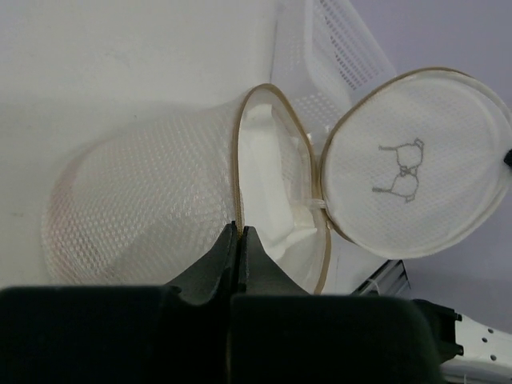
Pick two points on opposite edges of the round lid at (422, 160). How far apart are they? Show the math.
Actual size ≈ 16.4 cm
Edge pixels: (341, 232), (496, 96)
Apparent size = sqrt((496 - 341)^2 + (232 - 96)^2) = 206 px
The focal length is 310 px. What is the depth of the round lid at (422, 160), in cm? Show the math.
Depth = focal length * actual size / apparent size = 310 * 16.4 / 206 = 24.7 cm
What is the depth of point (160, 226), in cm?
21.8
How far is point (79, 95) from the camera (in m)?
0.286
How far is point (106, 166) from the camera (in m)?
0.260
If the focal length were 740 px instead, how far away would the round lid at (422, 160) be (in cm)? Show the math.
Depth = focal length * actual size / apparent size = 740 * 16.4 / 206 = 58.9 cm
